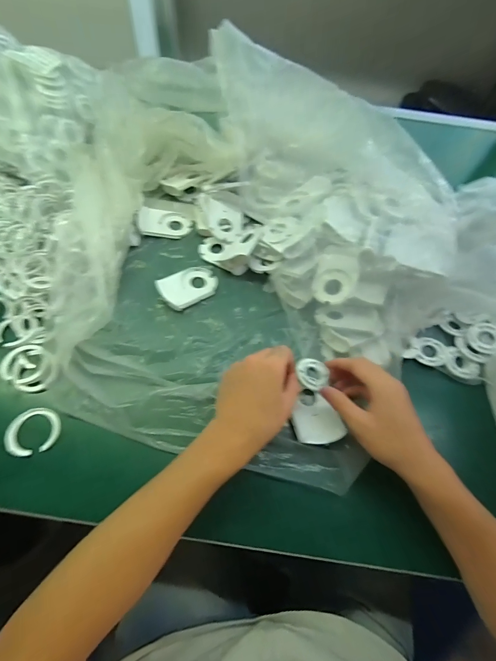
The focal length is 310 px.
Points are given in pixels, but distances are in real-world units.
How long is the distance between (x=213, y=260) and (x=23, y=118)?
14.87 inches

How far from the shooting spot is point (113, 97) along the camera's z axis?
1.727 feet

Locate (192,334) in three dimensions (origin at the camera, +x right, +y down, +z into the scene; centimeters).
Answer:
(-7.6, 0.5, 42.3)

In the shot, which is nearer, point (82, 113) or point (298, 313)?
point (298, 313)

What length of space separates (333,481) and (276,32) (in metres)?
2.322

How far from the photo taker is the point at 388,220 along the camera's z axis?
0.418 meters

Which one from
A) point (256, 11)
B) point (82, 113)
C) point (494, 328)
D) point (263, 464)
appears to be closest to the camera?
point (263, 464)

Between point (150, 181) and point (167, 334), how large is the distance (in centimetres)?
29.8

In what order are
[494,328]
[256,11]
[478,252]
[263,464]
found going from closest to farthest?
[263,464], [478,252], [494,328], [256,11]

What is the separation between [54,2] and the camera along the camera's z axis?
119.0 centimetres

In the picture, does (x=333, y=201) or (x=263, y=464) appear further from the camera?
(x=333, y=201)

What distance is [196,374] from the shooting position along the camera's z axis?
0.385 m

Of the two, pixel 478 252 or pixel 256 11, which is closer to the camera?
pixel 478 252

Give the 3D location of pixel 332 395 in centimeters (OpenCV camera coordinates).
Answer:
(9.3, 7.2, 34.3)

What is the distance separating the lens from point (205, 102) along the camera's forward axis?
0.552m

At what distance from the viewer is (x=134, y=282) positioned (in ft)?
1.495

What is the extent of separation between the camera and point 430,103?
55.47 inches

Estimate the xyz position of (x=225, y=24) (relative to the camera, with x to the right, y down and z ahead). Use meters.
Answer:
(-0.034, -0.462, 0.469)

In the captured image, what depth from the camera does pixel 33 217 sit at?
445 millimetres

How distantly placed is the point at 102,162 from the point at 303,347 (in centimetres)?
39.7

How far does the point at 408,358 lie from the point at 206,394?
10.80 inches

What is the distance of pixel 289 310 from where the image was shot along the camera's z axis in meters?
0.427

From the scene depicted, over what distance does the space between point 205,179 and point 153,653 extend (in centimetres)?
68.1
